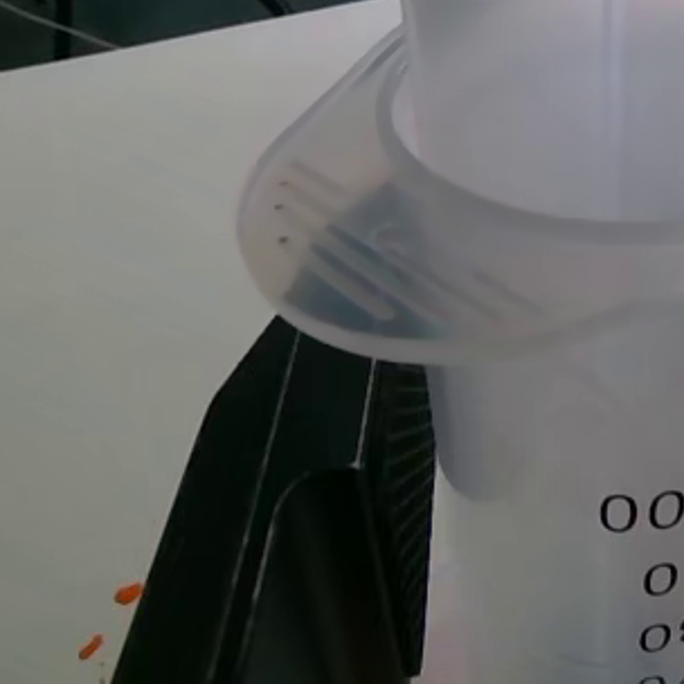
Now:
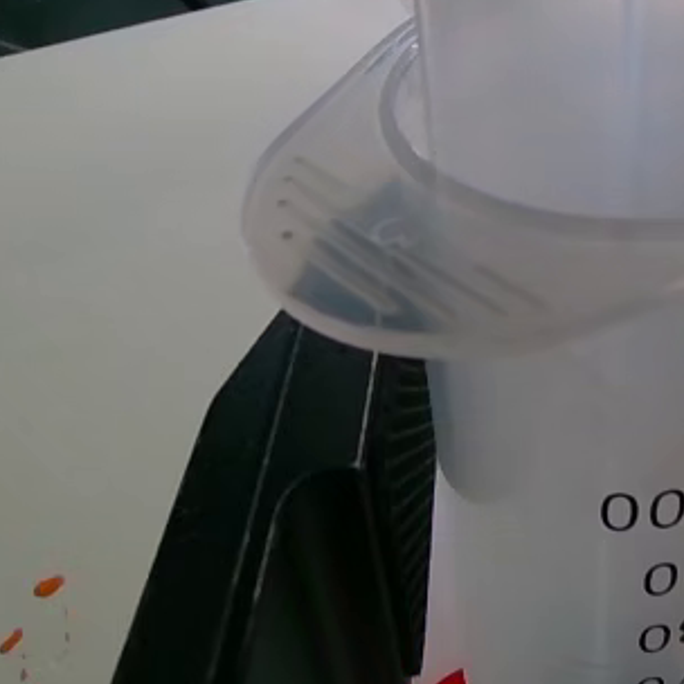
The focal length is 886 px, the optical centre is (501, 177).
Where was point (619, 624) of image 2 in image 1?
moved
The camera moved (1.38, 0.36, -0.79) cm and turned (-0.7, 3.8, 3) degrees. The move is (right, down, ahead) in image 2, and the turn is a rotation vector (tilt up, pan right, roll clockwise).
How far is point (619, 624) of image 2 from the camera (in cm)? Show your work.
Same point in image 1: it moved, so can't triangulate
Estimated depth ≈ 8.1 cm
